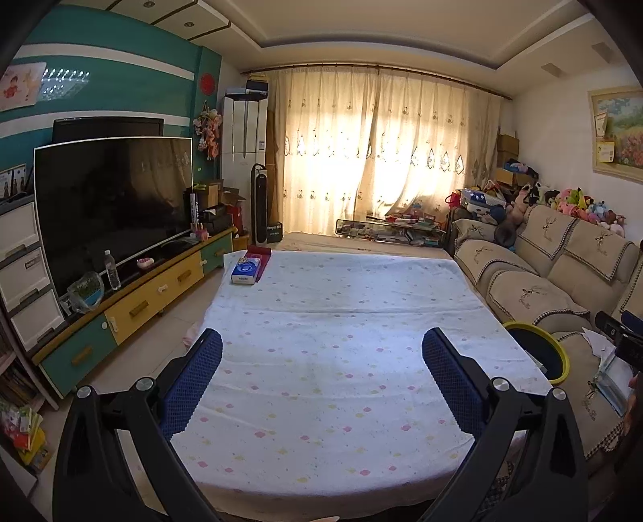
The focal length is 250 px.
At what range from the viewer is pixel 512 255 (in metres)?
1.603

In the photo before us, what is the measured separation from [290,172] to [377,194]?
1095 millimetres

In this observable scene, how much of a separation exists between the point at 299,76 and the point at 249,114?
0.868 metres

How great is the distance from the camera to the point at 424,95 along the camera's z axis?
87.92 inches

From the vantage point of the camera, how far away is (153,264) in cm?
134.8

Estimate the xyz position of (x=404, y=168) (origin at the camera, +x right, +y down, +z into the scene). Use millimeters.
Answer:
(1007, -1134, 2659)

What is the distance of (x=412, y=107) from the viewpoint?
233.3cm

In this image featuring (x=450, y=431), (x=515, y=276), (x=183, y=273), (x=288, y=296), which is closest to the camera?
(x=450, y=431)

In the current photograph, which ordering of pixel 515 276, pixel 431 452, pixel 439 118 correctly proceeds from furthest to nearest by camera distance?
pixel 439 118 > pixel 515 276 > pixel 431 452

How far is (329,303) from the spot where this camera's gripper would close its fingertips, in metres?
0.345

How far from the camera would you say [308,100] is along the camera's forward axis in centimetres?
251.2

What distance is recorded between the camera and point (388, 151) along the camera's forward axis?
103.45 inches

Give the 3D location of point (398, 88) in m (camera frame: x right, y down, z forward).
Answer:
(0.921, -2.067, 2.269)

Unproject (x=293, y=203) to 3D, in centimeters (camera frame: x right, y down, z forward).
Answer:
(-32.5, -76.4, 301.6)

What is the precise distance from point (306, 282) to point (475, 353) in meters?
0.378

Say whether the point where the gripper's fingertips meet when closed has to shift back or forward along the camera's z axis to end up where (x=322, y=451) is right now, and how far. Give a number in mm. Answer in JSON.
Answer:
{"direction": "forward", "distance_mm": 72}

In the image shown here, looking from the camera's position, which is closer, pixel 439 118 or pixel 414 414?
pixel 414 414

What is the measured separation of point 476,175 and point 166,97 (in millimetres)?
3449

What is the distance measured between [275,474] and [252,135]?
9.226 ft

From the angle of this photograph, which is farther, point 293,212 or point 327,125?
point 293,212

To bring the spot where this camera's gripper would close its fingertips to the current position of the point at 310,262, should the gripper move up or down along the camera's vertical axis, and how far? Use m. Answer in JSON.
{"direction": "up", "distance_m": 0.041}

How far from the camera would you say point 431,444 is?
0.201 meters

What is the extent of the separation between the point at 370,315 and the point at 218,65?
3.083 meters

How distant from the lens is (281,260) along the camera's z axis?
2.052 feet

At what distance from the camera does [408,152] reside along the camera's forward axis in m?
2.575

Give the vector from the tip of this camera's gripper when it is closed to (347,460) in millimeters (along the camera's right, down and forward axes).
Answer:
(28, 164, 61)

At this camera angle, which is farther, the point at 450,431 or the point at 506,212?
the point at 506,212
